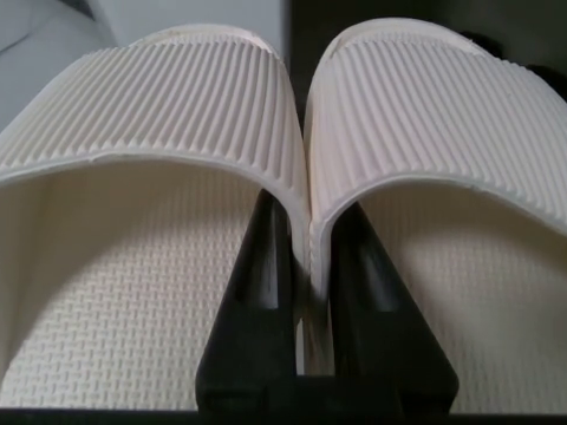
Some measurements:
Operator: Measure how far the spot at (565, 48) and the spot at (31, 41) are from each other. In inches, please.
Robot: roughly 52.7 in
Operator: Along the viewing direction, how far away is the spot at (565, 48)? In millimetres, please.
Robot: roughly 467 mm
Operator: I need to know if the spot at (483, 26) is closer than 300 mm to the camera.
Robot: no
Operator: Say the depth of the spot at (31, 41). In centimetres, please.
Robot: roughly 115.6 cm
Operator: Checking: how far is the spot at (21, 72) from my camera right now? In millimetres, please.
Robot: roughly 1097 mm
